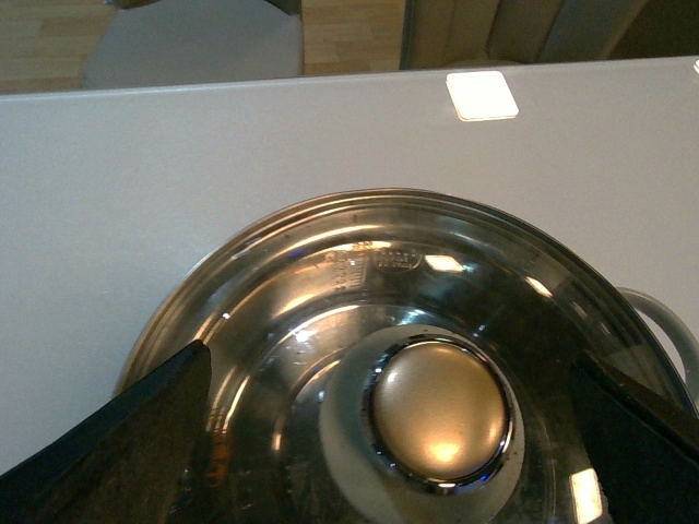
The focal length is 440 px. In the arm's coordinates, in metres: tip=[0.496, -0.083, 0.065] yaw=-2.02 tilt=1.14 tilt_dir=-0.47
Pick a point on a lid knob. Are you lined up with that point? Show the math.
Lid knob: at (439, 409)
Going straight down, the gripper lands at: (373, 404)
Offset right in the image ≈ 0.018 m
Offset up in the image ≈ -0.001 m
Image right, in the arm's axes = (cos(yaw), sin(yaw)) = (cos(-2.02), sin(-2.02)) = (-0.434, -0.901)
Image up, in the arm's axes = (-sin(yaw), cos(yaw)) = (0.901, -0.434)
Move = offset right * image right + offset up * image up = 0.018 * (-0.434, -0.901) + (-0.001) * (0.901, -0.434) = (-0.009, -0.016) m
Goal = tip + move = (0.496, -0.083) + (-0.009, -0.016) = (0.487, -0.099) m
Distance to move = sqrt((-0.009)^2 + (-0.016)^2) = 0.018 m
Lined up (within 0.02 m)? 0.018 < 0.02, so yes
